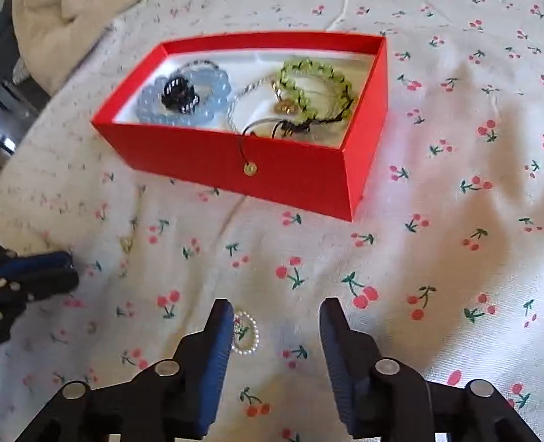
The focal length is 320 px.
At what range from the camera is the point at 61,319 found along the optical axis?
185mm

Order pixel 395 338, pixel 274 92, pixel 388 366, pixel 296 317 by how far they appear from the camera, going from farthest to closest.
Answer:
pixel 274 92 → pixel 296 317 → pixel 395 338 → pixel 388 366

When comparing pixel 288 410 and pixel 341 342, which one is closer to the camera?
pixel 341 342

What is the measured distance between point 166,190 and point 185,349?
0.142 m

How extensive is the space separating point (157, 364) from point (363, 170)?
13.0 cm

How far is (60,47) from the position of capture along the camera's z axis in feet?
1.596

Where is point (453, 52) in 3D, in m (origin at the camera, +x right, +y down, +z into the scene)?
(0.133, -0.125, 0.184)

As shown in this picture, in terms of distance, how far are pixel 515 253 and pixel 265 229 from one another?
0.418ft

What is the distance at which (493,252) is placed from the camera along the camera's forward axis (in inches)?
4.58

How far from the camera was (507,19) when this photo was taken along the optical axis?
0.623 feet

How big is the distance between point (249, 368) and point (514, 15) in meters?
0.359

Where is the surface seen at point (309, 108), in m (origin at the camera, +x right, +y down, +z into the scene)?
(0.020, -0.059, 0.159)

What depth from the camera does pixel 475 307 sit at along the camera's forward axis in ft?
0.343

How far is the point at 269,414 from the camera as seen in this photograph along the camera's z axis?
0.420 feet

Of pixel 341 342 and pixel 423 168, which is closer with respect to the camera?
pixel 341 342

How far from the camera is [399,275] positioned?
13.9cm

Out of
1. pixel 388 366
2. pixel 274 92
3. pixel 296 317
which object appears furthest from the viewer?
pixel 274 92

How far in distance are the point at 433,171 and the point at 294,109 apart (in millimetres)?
85

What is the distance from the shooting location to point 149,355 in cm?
15.9

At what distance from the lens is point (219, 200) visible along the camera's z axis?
191 millimetres

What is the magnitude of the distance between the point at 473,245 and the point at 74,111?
1.459ft

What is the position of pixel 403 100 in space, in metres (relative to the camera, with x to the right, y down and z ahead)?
(0.088, -0.081, 0.190)
